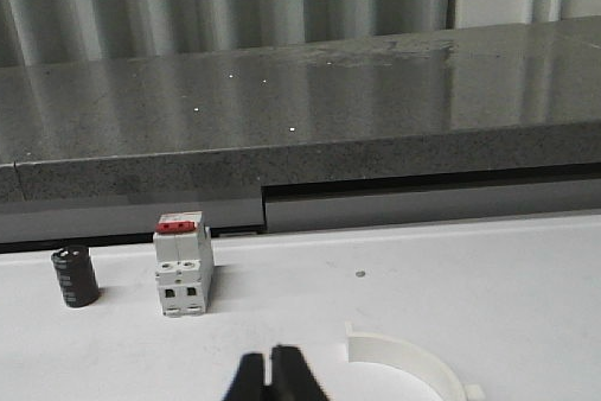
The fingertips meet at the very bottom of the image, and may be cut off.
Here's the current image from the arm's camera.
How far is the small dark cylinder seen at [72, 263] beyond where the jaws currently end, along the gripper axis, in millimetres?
About 343 mm.
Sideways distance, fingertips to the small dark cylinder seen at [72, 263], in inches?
My estimate is 6.4 in left.
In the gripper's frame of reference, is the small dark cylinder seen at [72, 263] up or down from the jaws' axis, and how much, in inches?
The gripper should go 4.7 in down.
